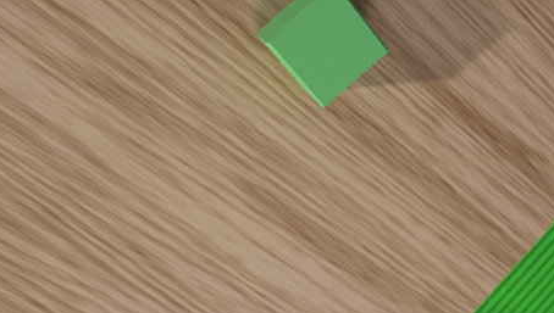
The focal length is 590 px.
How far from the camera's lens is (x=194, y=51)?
10.09 inches

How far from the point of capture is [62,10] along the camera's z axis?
244mm

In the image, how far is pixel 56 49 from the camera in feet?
0.814

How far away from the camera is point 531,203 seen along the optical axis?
0.998 feet

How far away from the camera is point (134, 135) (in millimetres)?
263

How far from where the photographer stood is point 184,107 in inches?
10.35

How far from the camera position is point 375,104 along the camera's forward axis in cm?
27.5

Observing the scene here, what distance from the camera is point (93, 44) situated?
250mm

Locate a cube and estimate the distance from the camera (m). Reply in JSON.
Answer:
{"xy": [322, 40], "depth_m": 0.227}
